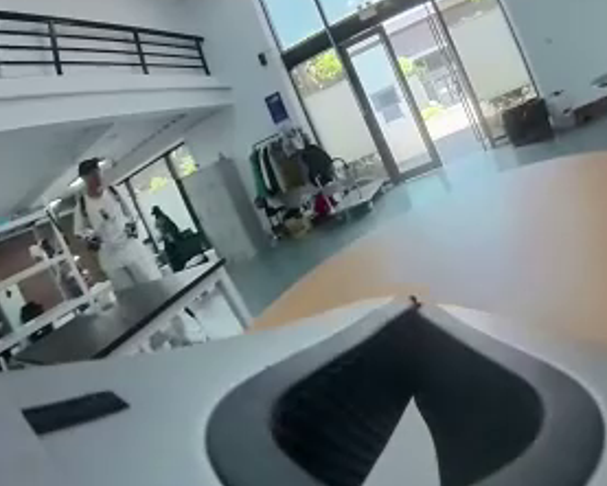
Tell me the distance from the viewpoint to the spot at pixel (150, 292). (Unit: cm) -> Looks like 162.7 centimeters.
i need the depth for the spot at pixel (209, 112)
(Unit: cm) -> I'd say 521.5 centimeters.
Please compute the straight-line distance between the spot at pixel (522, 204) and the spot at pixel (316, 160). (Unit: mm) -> They're about 4270 millimeters apart.
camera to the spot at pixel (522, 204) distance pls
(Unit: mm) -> Depth: 543 millimeters.
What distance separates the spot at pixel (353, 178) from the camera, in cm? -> Estimated at 485.8 centimeters.
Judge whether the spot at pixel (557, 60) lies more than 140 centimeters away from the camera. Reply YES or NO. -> YES
